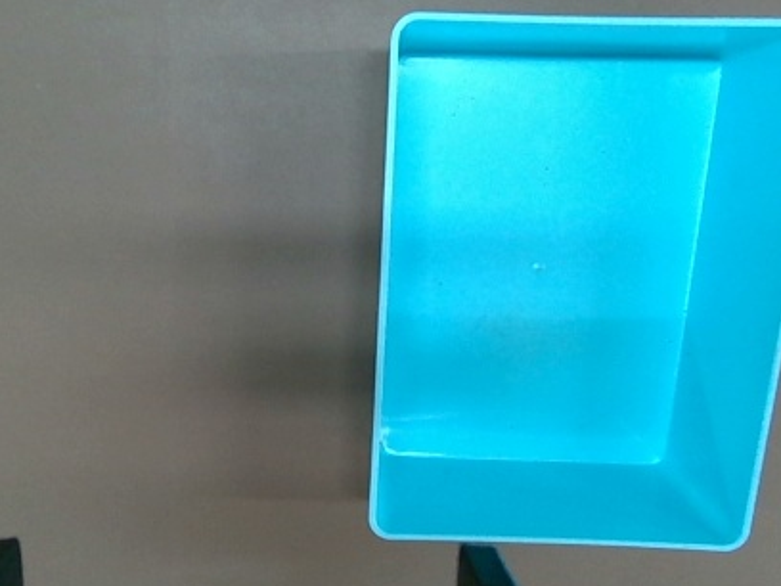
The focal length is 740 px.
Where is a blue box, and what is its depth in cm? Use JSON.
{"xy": [600, 177], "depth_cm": 51.2}
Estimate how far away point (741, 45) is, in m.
0.446
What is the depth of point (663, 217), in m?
0.517
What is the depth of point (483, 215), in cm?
52.2
